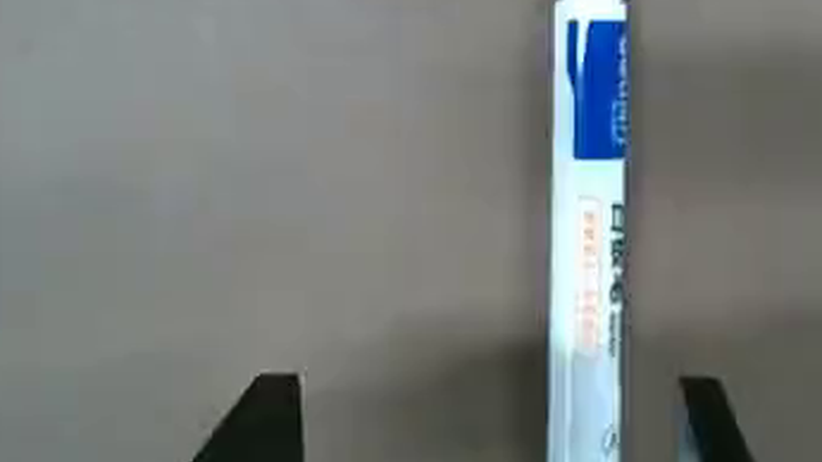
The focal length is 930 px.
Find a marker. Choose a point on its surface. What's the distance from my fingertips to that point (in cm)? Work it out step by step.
Where the fingertips would meet: pixel (491, 412), depth ≈ 15.6 cm
Marker: pixel (592, 5), depth ≈ 18.5 cm
Forward = object depth − fingertip depth = 18.5 − 15.6 = 2.9 cm
Right of the fingertips ≈ 1.9 cm
Down from the fingertips ≈ -7.2 cm
Distance = √(forward² + right² + down²) = √(2.9² + 1.9² + (-7.2)²) = 8.0 cm
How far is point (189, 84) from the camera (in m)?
0.20
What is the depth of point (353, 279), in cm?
19.9
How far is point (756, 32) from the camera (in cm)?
19.6
